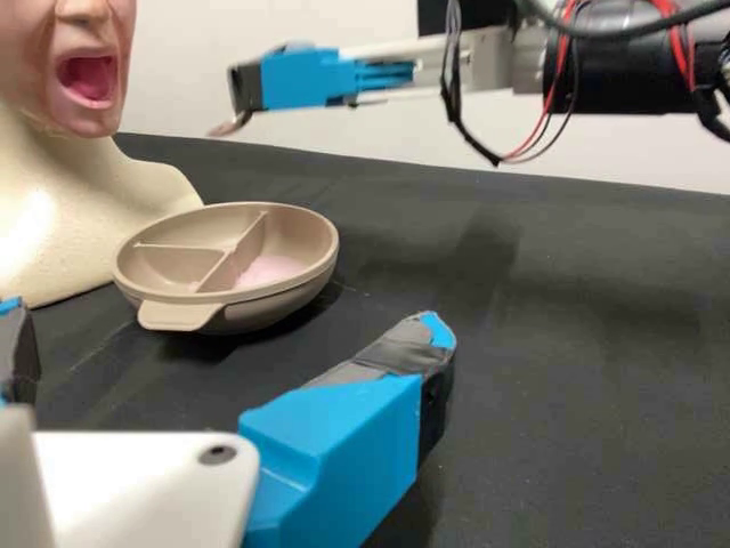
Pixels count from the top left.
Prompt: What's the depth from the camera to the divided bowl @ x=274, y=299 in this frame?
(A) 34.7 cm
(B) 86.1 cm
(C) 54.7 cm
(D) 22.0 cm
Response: (A) 34.7 cm

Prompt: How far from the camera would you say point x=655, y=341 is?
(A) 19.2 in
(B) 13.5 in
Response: (B) 13.5 in

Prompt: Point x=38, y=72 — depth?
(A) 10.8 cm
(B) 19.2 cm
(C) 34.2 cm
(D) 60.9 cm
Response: (C) 34.2 cm

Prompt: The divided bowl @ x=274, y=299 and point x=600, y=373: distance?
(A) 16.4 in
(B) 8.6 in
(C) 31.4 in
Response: (B) 8.6 in

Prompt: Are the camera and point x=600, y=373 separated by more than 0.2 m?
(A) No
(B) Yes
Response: (B) Yes

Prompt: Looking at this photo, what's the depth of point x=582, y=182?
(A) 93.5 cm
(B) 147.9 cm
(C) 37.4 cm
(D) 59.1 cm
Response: (D) 59.1 cm

